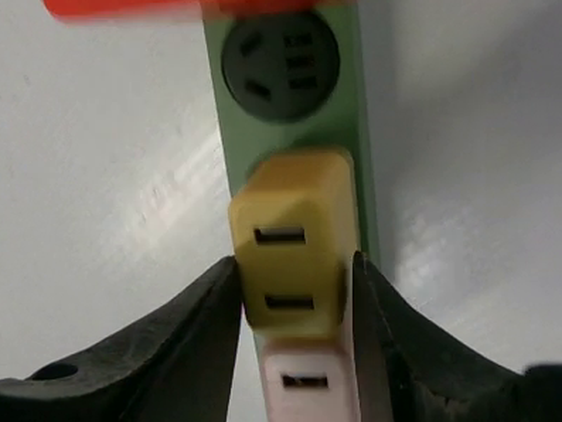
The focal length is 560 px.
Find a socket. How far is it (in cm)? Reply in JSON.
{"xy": [281, 57], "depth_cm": 16.6}
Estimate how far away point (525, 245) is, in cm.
20.1
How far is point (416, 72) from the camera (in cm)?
19.1
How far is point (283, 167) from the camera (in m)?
0.151
